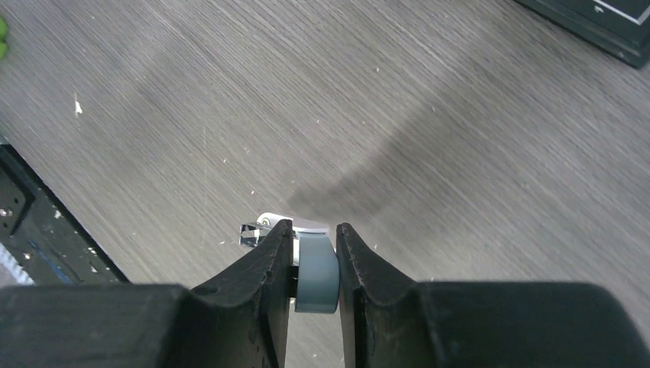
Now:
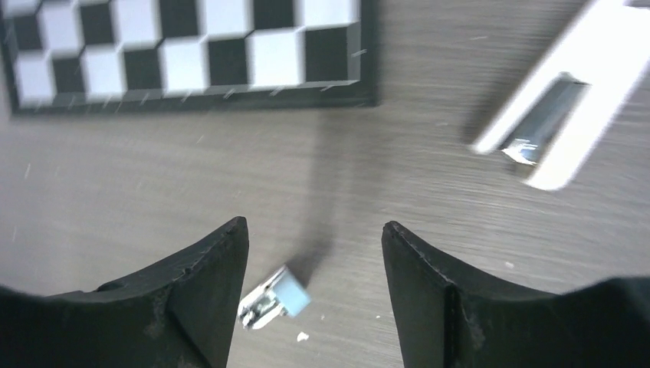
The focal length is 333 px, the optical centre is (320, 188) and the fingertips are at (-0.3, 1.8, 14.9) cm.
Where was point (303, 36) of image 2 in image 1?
out of view
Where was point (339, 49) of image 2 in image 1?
out of view
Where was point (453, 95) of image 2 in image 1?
out of view
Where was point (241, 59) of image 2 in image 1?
out of view
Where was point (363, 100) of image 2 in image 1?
[630, 52]
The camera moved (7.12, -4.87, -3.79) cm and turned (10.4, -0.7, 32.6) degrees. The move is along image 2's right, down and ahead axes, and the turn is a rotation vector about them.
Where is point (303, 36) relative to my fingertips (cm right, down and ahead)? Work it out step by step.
Same point in image 1: out of view, so can't triangulate
Depth by eye ≈ 21.4 cm
Right of the camera = (x - centre x) × depth / focal length = (303 - 320) × 21.4 / 333 = -1.1 cm
Down from the camera = (y - centre y) × depth / focal length = (36 - 188) × 21.4 / 333 = -9.8 cm
From the fingertips = (right, down, depth) - fingertips = (-1.1, -9.8, 21.4) - (-0.3, 1.8, 14.9) = (-0.8, -11.6, 6.5) cm
Would closing now pinch that exact spot? no
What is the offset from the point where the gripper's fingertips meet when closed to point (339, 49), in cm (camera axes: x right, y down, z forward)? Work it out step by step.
Same point in image 1: out of view, so can't triangulate
Depth by eye ≈ 21.0 cm
Right of the camera = (x - centre x) × depth / focal length = (339 - 320) × 21.0 / 333 = 1.2 cm
Down from the camera = (y - centre y) × depth / focal length = (49 - 188) × 21.0 / 333 = -8.8 cm
From the fingertips = (right, down, depth) - fingertips = (1.2, -8.8, 21.0) - (-0.3, 1.8, 14.9) = (1.5, -10.6, 6.1) cm
Would closing now pinch that exact spot? no
